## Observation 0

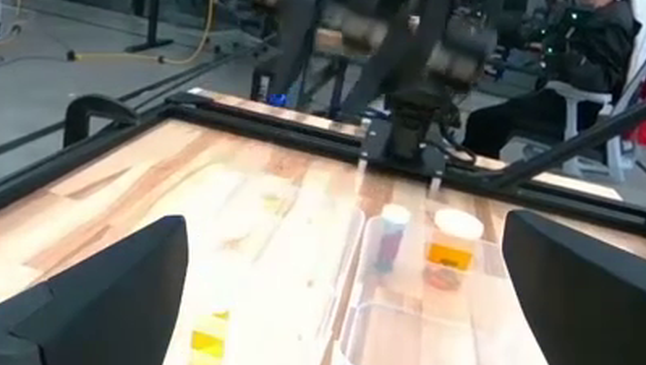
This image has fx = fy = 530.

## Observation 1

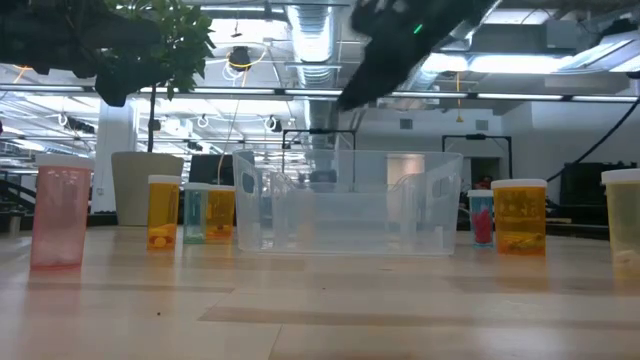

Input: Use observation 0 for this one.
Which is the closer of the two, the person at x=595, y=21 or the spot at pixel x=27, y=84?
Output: the person at x=595, y=21
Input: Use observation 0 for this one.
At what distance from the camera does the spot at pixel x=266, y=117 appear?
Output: 33.3 inches
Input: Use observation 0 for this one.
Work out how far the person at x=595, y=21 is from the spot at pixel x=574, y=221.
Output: 62.6 inches
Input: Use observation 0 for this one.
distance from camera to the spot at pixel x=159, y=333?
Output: 3.6 inches
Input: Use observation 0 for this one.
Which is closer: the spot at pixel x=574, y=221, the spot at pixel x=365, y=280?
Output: the spot at pixel x=365, y=280
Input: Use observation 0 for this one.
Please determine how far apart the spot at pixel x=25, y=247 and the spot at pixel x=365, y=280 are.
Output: 12.1 inches
